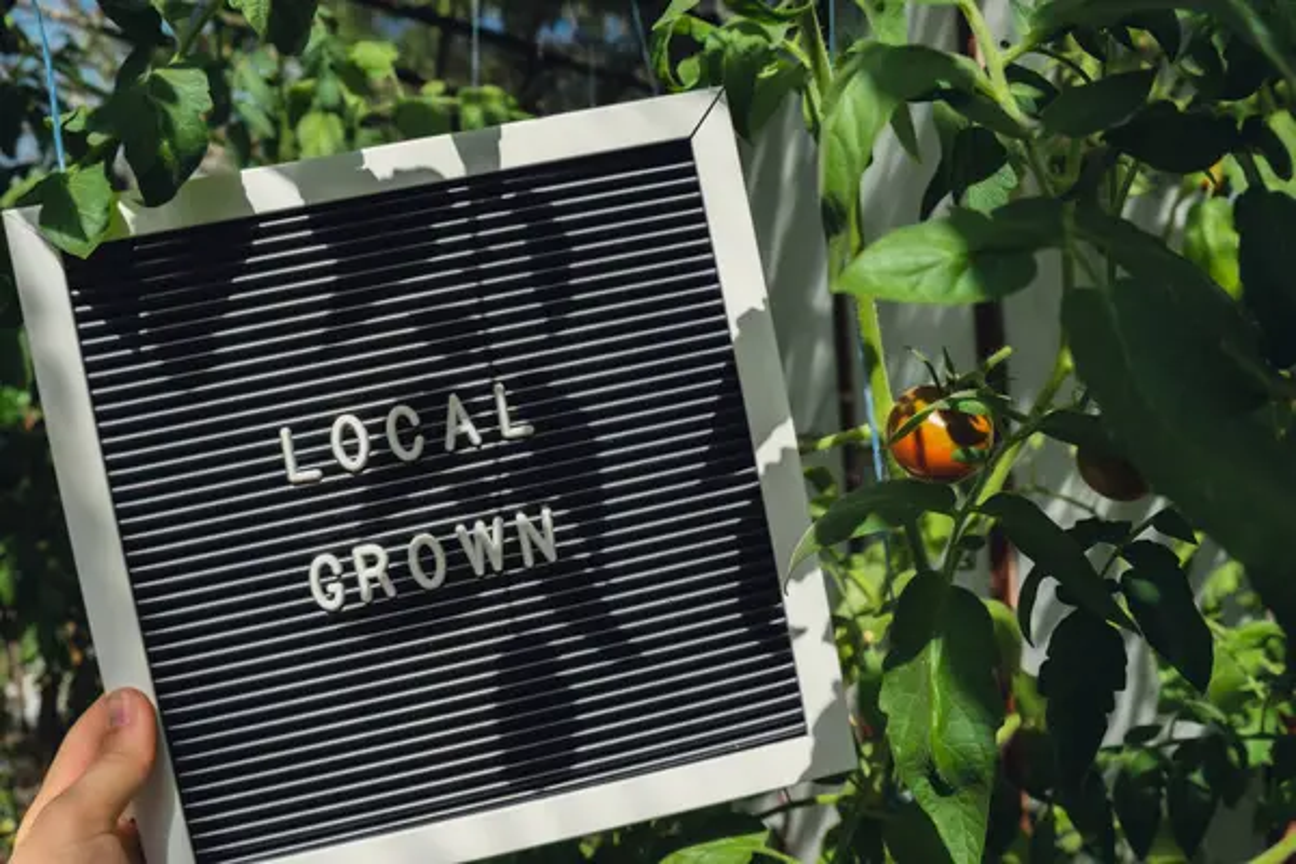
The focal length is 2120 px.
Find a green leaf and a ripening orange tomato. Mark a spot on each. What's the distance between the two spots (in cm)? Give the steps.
Green leaf: pixel (945, 262), depth ≈ 79.4 cm
Ripening orange tomato: pixel (938, 437), depth ≈ 108.7 cm
Offset across the image ≈ 7.6 cm
Depth offset = 108.7 - 79.4 = 29.3 cm
Straight-line distance = sqrt(offset across the image^2 + depth offset^2) = sqrt(7.6^2 + 29.3^2) = 30.3 cm
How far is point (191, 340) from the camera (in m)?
1.02
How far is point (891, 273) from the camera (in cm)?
80.0
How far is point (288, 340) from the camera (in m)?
1.03
